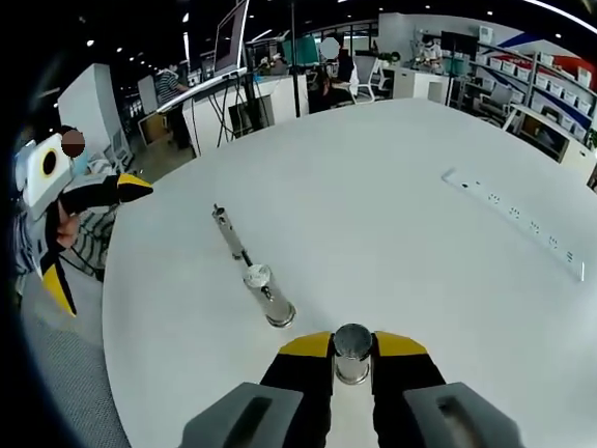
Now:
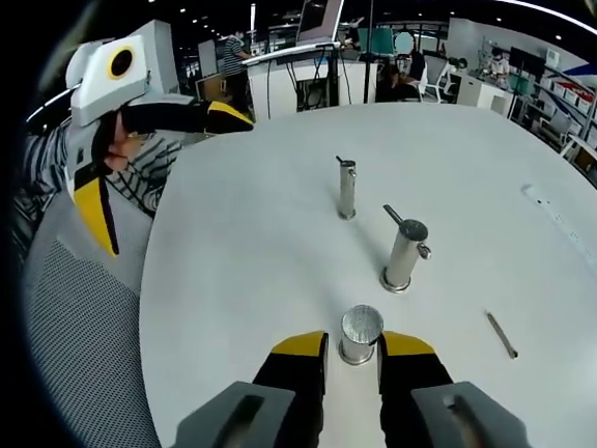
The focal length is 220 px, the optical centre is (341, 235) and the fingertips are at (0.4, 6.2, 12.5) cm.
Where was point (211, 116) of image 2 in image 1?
[121, 189]
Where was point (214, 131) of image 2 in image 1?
[127, 200]
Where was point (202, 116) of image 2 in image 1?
[115, 190]
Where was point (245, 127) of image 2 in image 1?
[148, 191]
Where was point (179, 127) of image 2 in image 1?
[102, 202]
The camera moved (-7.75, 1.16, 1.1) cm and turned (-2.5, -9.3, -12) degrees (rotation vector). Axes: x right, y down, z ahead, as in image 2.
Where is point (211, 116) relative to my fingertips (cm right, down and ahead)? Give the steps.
In image 1: (121, 189)
Lens distortion: too large to triangulate
Depth by eye ≈ 14.4 cm
Right of the camera ≈ -11.1 cm
Down from the camera ≈ -10.3 cm
From the fingertips = (right, down, depth) - fingertips = (-11.1, -10.3, 14.4) - (0.4, 6.2, 12.5) = (-11.5, -16.5, 1.9) cm
Between the fingers? no
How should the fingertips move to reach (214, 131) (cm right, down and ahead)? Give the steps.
In image 1: (127, 200)
Lens distortion: too large to triangulate
Depth by eye ≈ 15.5 cm
Right of the camera ≈ -11.3 cm
Down from the camera ≈ -9.3 cm
From the fingertips = (right, down, depth) - fingertips = (-11.3, -9.3, 15.5) - (0.4, 6.2, 12.5) = (-11.7, -15.5, 3.0) cm
Between the fingers? no
